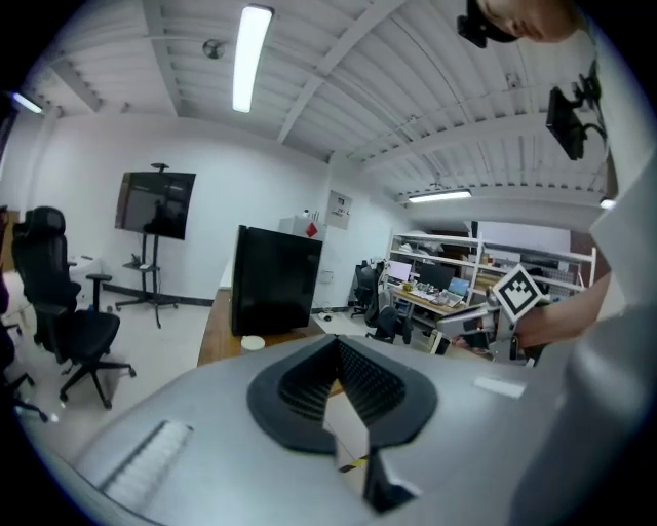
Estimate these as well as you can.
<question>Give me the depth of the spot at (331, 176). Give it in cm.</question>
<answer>241.2</answer>
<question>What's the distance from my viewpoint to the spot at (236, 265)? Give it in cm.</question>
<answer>55.3</answer>
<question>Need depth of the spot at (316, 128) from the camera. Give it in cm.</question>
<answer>189.8</answer>
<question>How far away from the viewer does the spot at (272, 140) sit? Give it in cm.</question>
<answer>198.4</answer>
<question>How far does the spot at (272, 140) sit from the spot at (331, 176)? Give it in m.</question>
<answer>1.119</answer>
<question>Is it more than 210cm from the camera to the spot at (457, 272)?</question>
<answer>Yes</answer>
